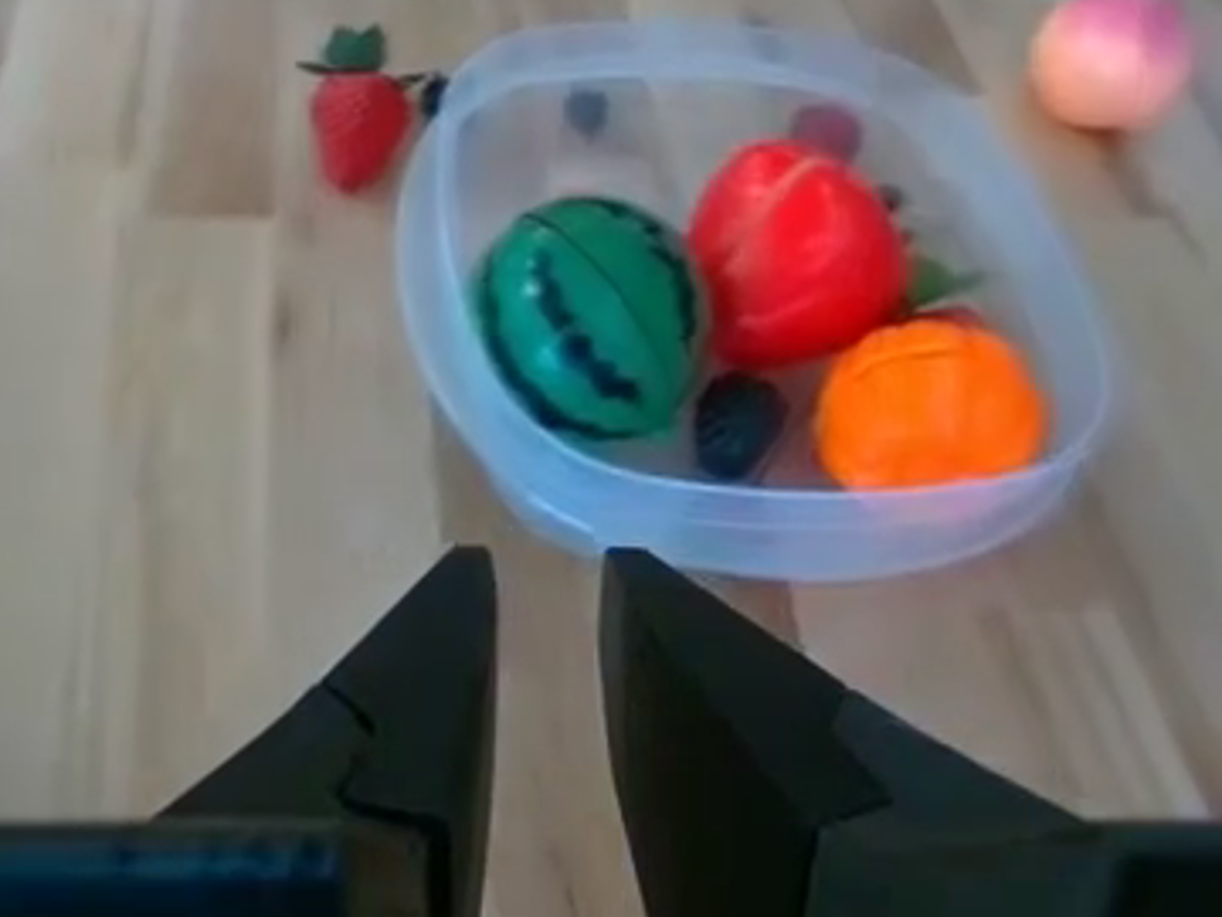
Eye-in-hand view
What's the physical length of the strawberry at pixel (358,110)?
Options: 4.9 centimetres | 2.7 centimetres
4.9 centimetres
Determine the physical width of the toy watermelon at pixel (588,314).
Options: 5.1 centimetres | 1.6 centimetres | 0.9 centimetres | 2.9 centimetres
5.1 centimetres
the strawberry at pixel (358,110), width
3.0 centimetres
